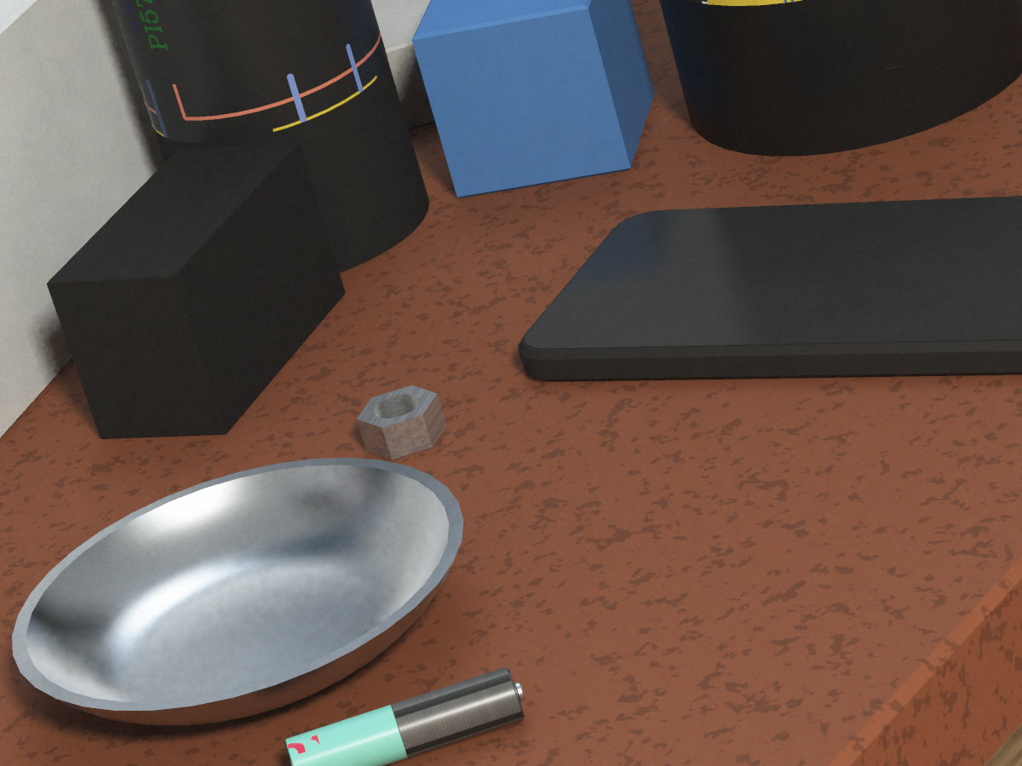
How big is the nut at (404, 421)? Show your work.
True size ≈ 1.8 cm
Edge pixels: (361, 435), (441, 410)
Apparent size = sqrt((441 - 361)^2 + (435 - 410)^2) = 84 px
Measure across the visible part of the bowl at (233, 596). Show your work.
True size ≈ 9.2 cm
Edge pixels: (16, 662), (463, 528)
Apparent size = sqrt((463 - 16)^2 + (662 - 528)^2) = 467 px
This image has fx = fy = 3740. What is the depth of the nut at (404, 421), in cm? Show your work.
Distance = focal length * true size / apparent size = 3740 * 1.8 / 84 = 80.1 cm
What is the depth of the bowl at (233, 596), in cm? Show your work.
Distance = focal length * true size / apparent size = 3740 * 9.2 / 467 = 73.7 cm
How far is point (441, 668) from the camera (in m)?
0.73
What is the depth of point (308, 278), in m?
0.88
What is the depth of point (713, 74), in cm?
90.5
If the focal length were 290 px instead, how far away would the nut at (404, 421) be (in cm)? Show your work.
Distance = focal length * true size / apparent size = 290 * 1.8 / 84 = 6.2 cm
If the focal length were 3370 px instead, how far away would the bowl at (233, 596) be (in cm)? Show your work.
Distance = focal length * true size / apparent size = 3370 * 9.2 / 467 = 66.4 cm
